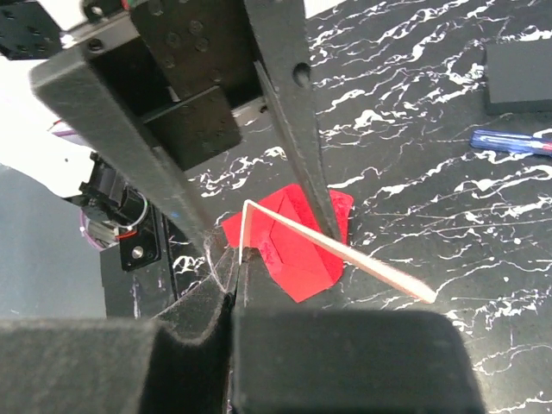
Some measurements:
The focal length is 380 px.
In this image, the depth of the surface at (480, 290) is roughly 439 millimeters.
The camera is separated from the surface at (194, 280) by 552 millimeters.
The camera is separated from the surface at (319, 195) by 168 millimeters.
